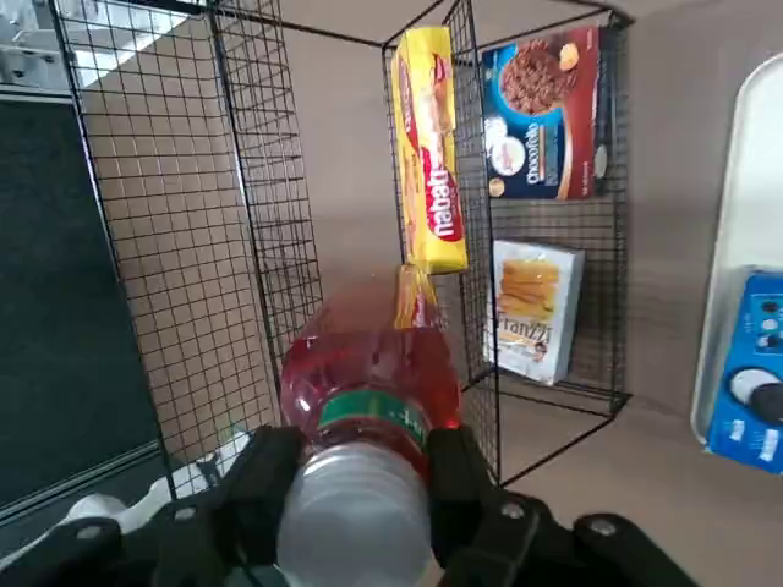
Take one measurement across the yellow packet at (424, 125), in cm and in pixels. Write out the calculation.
Real size ≈ 19.5 cm
Edges: (417, 29), (437, 272)
Size in the image = √((437 − 417)² + (272 − 29)²) = 244 px
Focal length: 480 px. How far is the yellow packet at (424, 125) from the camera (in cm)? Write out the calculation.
Distance = focal length × real size / size in the image = 480 × 19.5 / 244 = 38.4 cm
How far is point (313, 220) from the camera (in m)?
0.846
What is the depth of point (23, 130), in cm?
131.1
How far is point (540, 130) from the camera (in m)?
0.480
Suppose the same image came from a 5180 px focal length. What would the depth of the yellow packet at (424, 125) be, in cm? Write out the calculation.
Distance = focal length × real size / size in the image = 5180 × 19.5 / 244 = 414.0 cm
